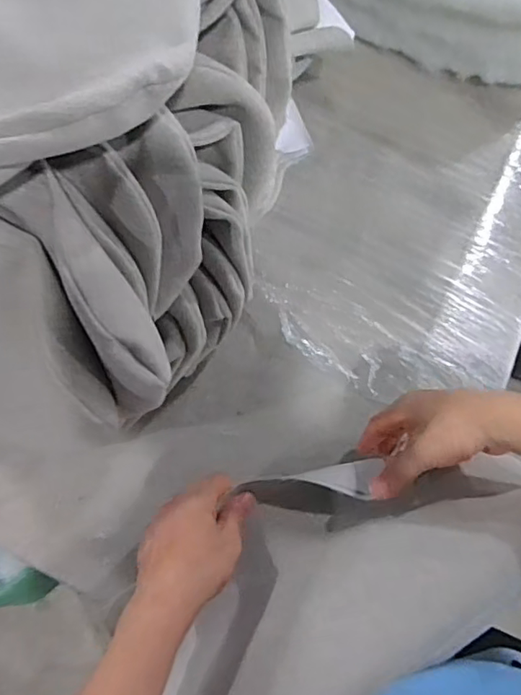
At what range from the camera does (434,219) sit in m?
0.695

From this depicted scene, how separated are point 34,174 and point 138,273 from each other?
0.355ft

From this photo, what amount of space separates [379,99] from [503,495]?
55.7cm

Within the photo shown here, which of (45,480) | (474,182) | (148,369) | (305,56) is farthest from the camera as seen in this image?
(474,182)

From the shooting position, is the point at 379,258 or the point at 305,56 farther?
the point at 379,258

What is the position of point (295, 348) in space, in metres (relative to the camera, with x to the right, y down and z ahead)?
(0.043, 0.000, 0.645)

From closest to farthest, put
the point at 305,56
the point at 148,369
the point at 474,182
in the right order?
the point at 148,369, the point at 305,56, the point at 474,182

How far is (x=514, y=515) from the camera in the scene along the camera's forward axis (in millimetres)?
446

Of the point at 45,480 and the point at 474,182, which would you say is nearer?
the point at 45,480

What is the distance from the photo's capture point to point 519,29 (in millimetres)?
635

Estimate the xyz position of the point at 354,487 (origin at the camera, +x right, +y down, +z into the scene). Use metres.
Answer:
(0.091, 0.133, 0.520)

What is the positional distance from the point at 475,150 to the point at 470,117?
0.180 ft

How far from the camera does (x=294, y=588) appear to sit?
1.568 feet

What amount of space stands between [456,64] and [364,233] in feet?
0.845

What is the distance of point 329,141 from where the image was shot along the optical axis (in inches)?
29.06

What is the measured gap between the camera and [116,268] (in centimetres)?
42.4

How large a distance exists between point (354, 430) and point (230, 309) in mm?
207

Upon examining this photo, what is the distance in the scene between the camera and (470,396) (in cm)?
43.0

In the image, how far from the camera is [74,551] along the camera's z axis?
0.612m

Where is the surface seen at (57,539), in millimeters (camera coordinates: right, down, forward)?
(-225, 213, 619)

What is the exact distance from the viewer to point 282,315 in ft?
2.114

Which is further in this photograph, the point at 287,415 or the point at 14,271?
the point at 287,415

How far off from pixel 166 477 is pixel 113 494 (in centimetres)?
6.6
